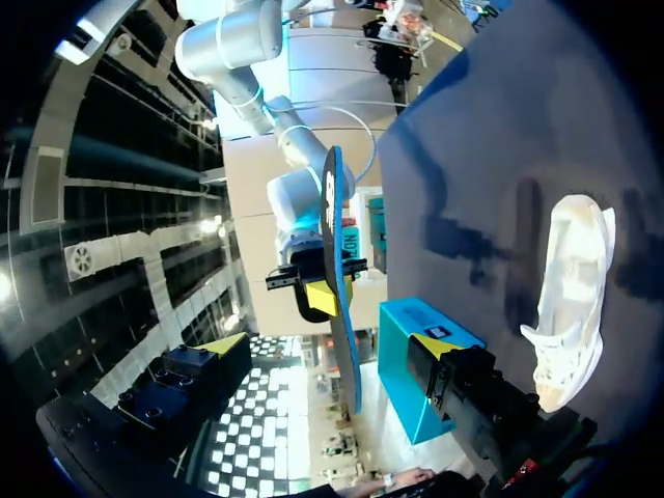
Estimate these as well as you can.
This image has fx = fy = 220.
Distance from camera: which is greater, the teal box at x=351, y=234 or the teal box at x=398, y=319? The teal box at x=351, y=234
